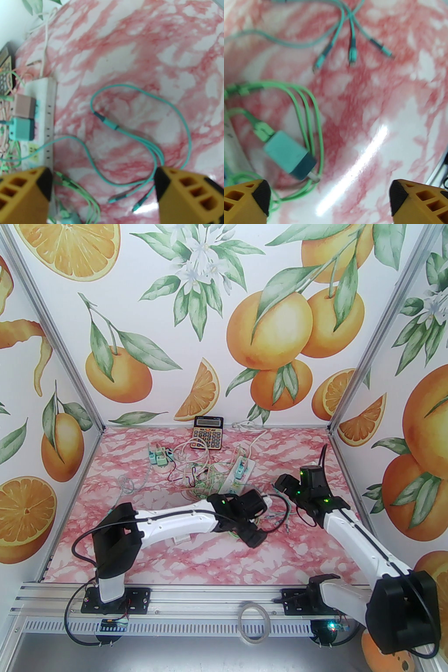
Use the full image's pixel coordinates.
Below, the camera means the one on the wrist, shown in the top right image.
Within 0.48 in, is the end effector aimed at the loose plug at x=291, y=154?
No
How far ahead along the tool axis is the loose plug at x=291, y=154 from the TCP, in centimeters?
Estimated 4.3 cm.
